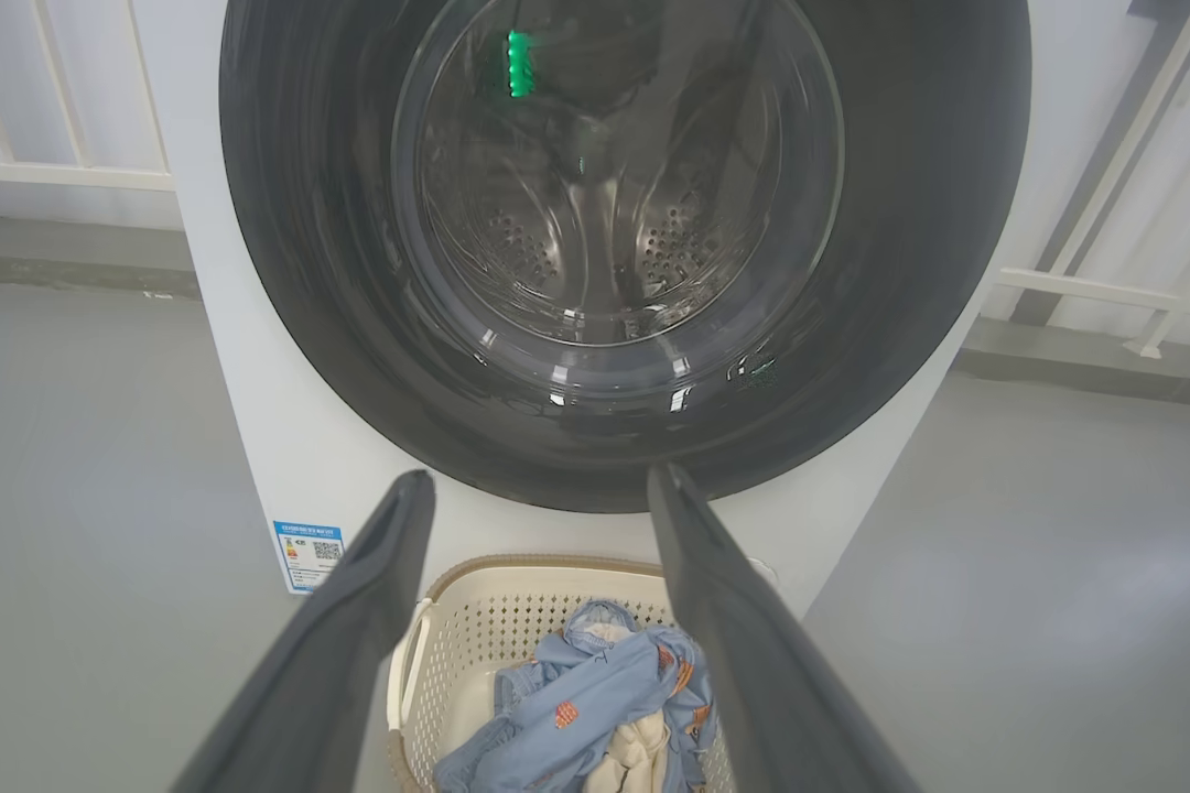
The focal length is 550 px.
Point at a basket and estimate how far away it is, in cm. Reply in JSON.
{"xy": [502, 628], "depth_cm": 53.4}
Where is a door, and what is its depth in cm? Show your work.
Pixel: (899, 276)
Endpoints: (251, 256), (990, 256)
Size in pixels = 990 − 251 = 739 px
True size ≈ 45.7 cm
Distance = focal length × true size ÷ size in pixels = 550 × 45.7 ÷ 739 = 34.0 cm
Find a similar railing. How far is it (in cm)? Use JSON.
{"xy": [8, 169], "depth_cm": 101.5}
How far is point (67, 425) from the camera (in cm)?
79.3
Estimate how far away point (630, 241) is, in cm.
40.9
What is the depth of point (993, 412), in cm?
106.5
